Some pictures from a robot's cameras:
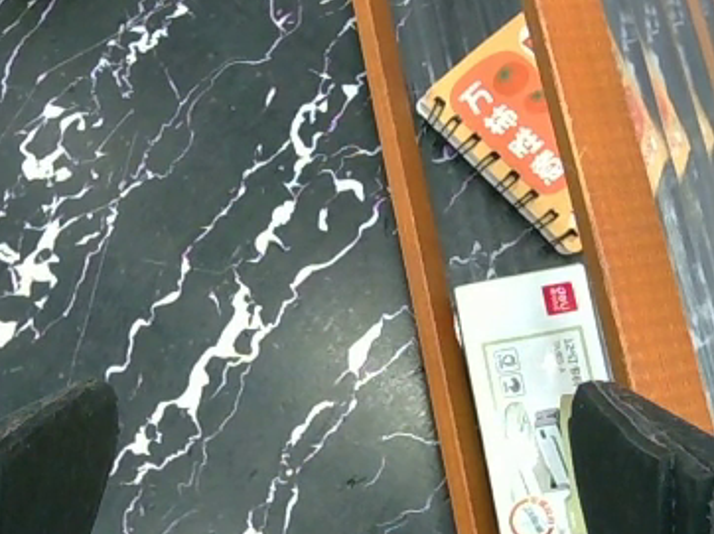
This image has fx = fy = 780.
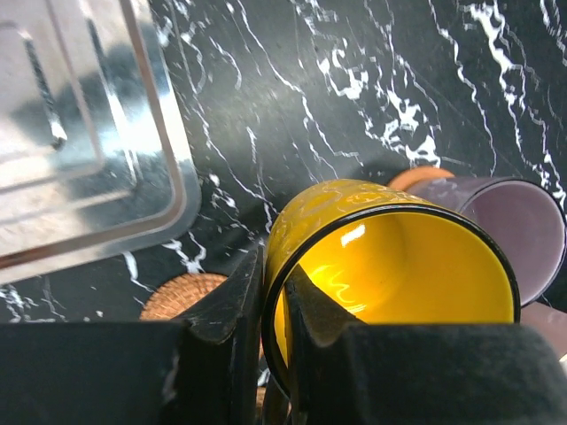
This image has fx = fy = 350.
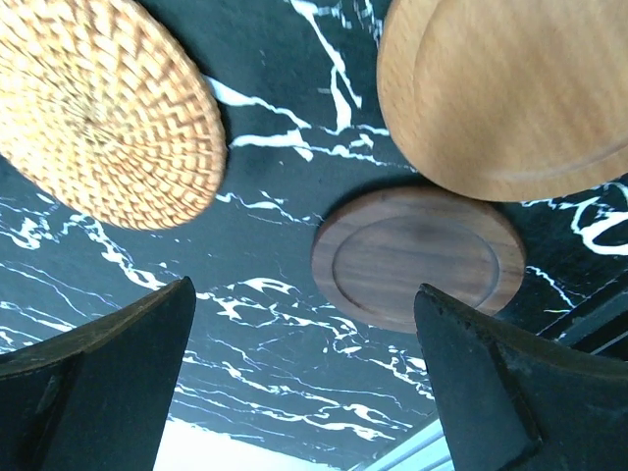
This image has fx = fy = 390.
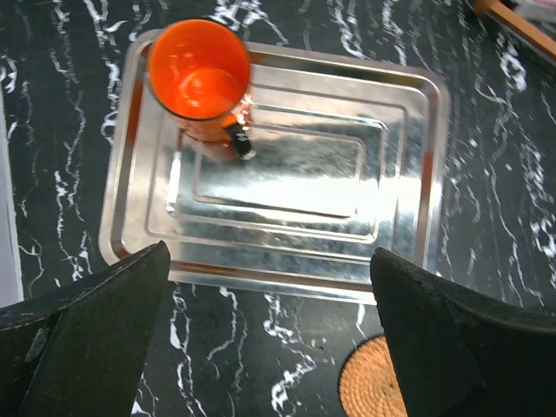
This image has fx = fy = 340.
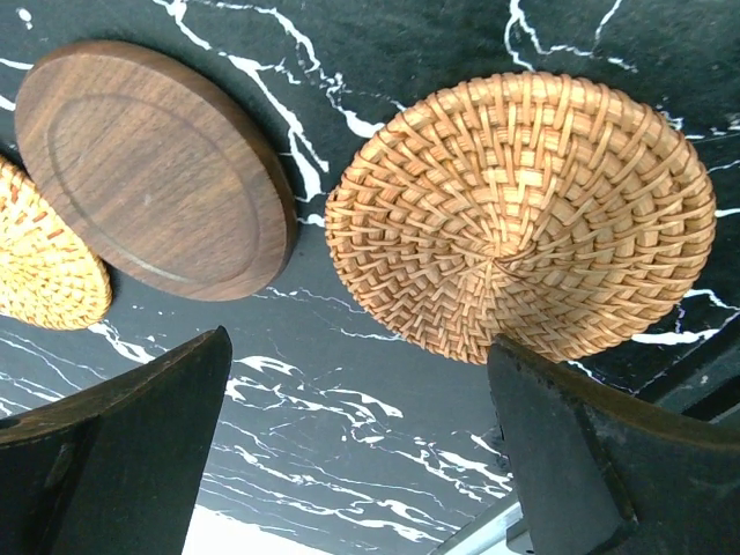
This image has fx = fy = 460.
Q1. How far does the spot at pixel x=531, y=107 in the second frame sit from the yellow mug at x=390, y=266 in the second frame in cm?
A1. 24.6 cm.

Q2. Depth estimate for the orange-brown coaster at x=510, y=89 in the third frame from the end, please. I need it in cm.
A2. 10.7 cm.

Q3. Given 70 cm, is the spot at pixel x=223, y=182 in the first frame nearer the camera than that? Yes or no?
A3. Yes.

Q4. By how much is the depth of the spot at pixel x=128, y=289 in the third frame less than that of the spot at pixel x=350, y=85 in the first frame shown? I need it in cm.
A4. 15.3 cm.

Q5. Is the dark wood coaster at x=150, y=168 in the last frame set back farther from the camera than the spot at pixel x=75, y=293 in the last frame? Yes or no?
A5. No.

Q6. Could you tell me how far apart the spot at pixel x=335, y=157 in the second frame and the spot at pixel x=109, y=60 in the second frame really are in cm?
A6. 18.4 cm.

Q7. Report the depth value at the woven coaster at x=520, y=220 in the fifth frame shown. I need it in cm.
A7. 11.1 cm.

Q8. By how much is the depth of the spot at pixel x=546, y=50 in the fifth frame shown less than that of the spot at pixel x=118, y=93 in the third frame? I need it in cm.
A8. 4.0 cm.

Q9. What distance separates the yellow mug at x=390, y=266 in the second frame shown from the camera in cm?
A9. 17.7 cm.

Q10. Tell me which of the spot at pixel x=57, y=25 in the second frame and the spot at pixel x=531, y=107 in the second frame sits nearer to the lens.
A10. The spot at pixel x=57, y=25 in the second frame.

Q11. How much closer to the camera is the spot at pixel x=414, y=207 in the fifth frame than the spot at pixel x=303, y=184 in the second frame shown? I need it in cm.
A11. 17.0 cm.

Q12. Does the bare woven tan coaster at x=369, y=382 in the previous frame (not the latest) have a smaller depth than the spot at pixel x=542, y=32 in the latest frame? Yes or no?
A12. No.

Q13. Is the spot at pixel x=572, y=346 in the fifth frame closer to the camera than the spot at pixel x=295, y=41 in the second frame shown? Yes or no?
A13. Yes.

